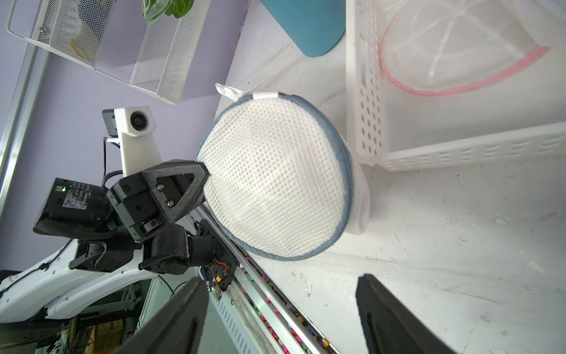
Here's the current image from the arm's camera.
To be level with the basket at pixel x=502, y=122, the gripper must still advance 13.0 cm.
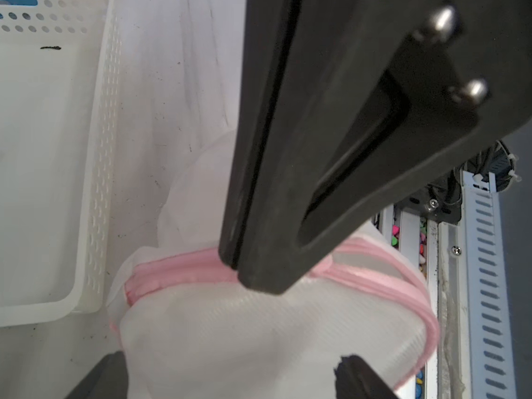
To be level with the bag at pixel x=232, y=353, the gripper must still advance 2.1 cm.
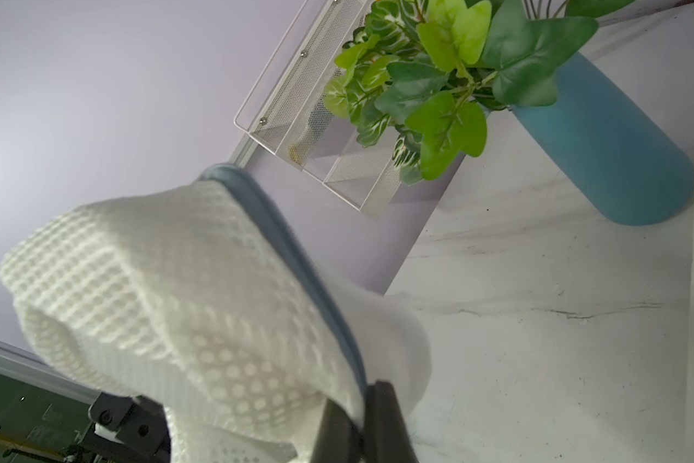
To be level with the blue vase at pixel x=599, y=137, the gripper must still advance 27.5 cm.
